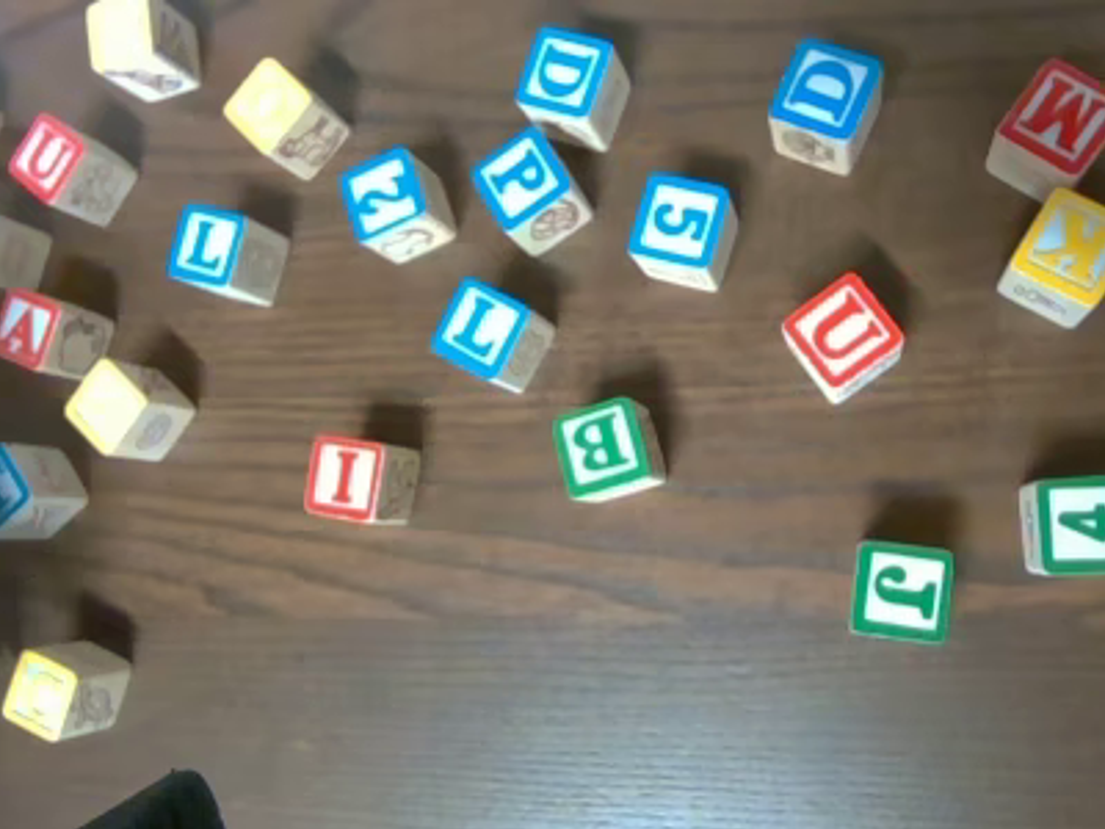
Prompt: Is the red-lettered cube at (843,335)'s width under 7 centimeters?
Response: Yes.

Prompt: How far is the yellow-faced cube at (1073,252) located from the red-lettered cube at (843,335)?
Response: 7.6 centimeters.

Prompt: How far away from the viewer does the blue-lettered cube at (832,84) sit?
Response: 30.3 centimeters.

